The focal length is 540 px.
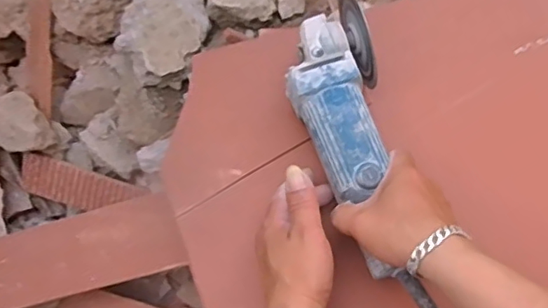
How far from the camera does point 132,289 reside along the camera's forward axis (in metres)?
0.70

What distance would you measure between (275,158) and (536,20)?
336 mm

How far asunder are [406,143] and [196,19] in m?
0.27

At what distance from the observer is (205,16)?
2.177 ft

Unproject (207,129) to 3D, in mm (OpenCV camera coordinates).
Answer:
(-61, -22, 573)

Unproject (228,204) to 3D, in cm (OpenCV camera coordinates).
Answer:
(-4.0, 5.1, 54.3)

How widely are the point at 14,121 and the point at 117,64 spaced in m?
0.12

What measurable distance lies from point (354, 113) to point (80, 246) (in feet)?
1.05

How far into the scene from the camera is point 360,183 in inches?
18.06

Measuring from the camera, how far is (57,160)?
2.248 feet

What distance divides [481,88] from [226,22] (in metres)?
0.30

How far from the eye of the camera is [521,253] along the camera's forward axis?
20.24 inches

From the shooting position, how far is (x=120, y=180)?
0.68 metres

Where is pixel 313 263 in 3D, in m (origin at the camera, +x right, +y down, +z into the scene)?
(0.032, 0.086, 0.418)

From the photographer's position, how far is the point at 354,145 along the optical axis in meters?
0.47

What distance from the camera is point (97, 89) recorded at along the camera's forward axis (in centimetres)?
69.5

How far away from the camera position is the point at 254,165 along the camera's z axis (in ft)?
1.82

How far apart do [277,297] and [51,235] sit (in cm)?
30.0
